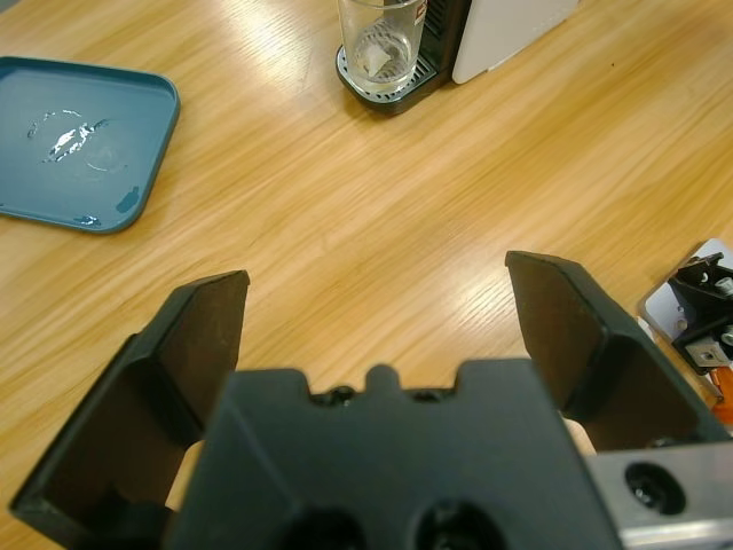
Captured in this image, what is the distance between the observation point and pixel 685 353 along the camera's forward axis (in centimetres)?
28.6

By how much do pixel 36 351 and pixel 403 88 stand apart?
0.402 metres

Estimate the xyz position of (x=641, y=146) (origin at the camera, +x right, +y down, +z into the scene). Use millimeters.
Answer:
(273, -154, 342)

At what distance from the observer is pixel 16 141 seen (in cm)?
32.5

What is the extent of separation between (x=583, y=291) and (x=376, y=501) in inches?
2.80

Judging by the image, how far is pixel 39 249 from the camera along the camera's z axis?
0.306m

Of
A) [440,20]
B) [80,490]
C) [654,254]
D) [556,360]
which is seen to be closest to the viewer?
[80,490]

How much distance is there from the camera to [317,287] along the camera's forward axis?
0.306 metres

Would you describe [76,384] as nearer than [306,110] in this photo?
Yes

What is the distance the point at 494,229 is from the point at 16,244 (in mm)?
445

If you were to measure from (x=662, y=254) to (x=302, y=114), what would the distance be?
374mm

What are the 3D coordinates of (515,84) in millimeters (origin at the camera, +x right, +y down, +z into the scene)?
(148, -222, 354)

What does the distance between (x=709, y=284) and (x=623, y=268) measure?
64mm

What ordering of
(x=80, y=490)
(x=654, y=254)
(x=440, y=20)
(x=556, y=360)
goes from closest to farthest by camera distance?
1. (x=80, y=490)
2. (x=556, y=360)
3. (x=440, y=20)
4. (x=654, y=254)

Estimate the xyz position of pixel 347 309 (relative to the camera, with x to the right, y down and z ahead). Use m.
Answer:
(-0.024, 0.011, 0.302)

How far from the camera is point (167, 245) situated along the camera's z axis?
1.018 feet

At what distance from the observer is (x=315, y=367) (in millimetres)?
292

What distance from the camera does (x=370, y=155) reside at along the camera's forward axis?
13.13 inches

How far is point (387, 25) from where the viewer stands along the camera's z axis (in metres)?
0.254

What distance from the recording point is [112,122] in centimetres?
33.1

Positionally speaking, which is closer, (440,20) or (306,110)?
(440,20)

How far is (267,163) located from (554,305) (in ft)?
1.019
